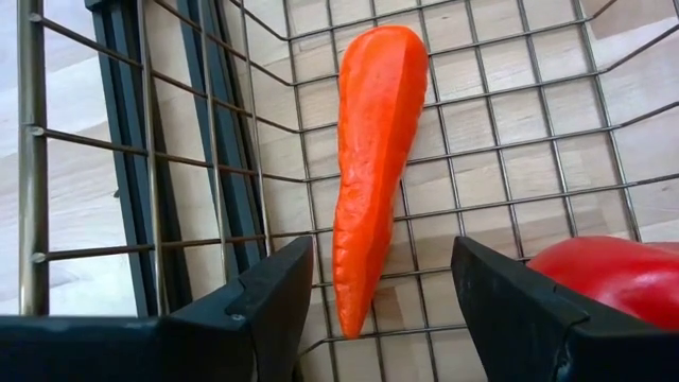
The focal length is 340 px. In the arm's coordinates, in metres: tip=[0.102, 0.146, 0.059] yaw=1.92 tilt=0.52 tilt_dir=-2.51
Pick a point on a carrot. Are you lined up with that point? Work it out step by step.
Carrot: at (373, 159)
Spot straight below the gripper: (380, 252)
Error right in the image ≈ -0.001 m
Error up in the image ≈ 0.038 m
Image right, in the arm's axes = (cos(yaw), sin(yaw)) = (cos(1.92), sin(1.92)) = (-0.342, 0.940)
Image up, in the arm's axes = (-sin(yaw), cos(yaw)) = (-0.940, -0.342)
Move = error right × image right + error up × image up = -0.001 × (-0.342, 0.940) + 0.038 × (-0.940, -0.342) = (-0.035, -0.014) m
Target = tip + move = (0.102, 0.146) + (-0.035, -0.014) = (0.067, 0.132) m
Distance to move = √((-0.035)² + (-0.014)²) = 0.038 m
Lined up (within 0.02 m)? 0.038 ≥ 0.02, so no
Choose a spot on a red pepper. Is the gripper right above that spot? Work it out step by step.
Red pepper: at (610, 278)
Spot straight below the gripper: (380, 252)
Error right in the image ≈ 0.066 m
Error up in the image ≈ -0.007 m
Image right, in the arm's axes = (cos(yaw), sin(yaw)) = (cos(1.92), sin(1.92)) = (-0.342, 0.940)
Image up, in the arm's axes = (-sin(yaw), cos(yaw)) = (-0.940, -0.342)
Move = error right × image right + error up × image up = 0.066 × (-0.342, 0.940) + (-0.007) × (-0.940, -0.342) = (-0.016, 0.064) m
Target = tip + move = (0.102, 0.146) + (-0.016, 0.064) = (0.086, 0.210) m
Distance to move = √((-0.016)² + 0.064²) = 0.066 m
Lined up (within 0.02 m)? 0.066 ≥ 0.02, so no
